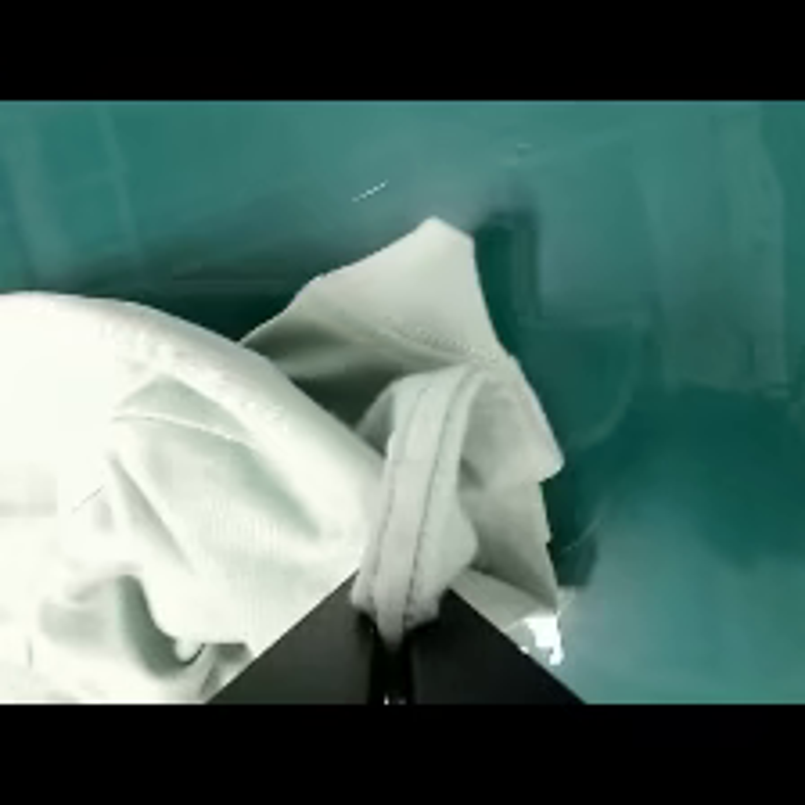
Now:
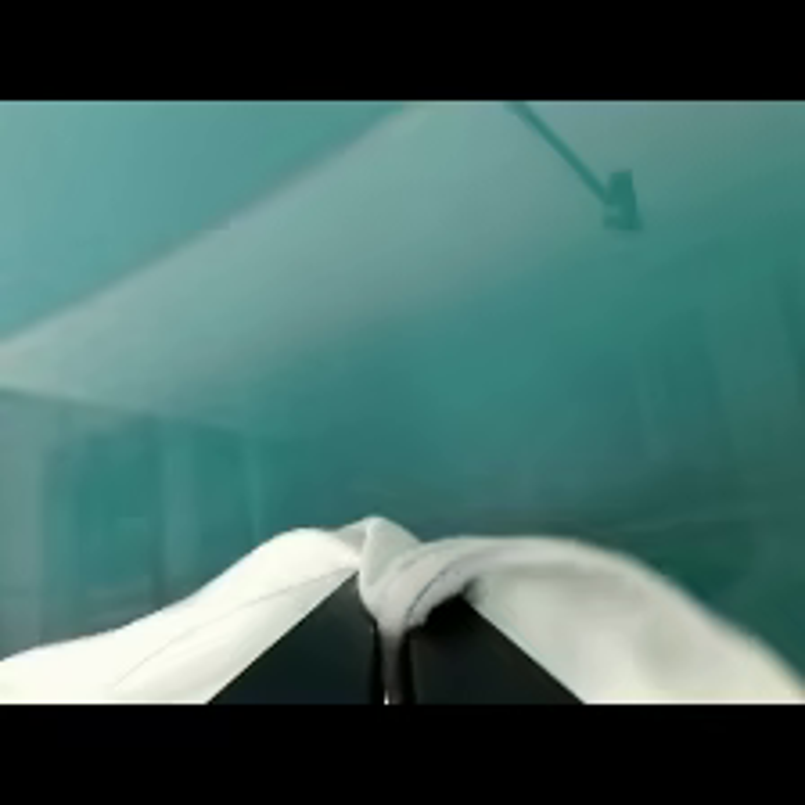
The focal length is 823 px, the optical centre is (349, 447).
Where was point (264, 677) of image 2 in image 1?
on the gripper
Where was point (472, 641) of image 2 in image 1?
on the gripper
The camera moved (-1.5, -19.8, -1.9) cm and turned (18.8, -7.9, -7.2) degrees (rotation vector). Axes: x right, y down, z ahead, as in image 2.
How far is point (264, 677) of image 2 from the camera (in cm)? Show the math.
Match in image 1: it moves with the camera, so can't triangulate
Depth ≈ 13.3 cm
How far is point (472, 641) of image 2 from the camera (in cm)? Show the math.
Match in image 1: it moves with the camera, so can't triangulate
Depth ≈ 14.6 cm
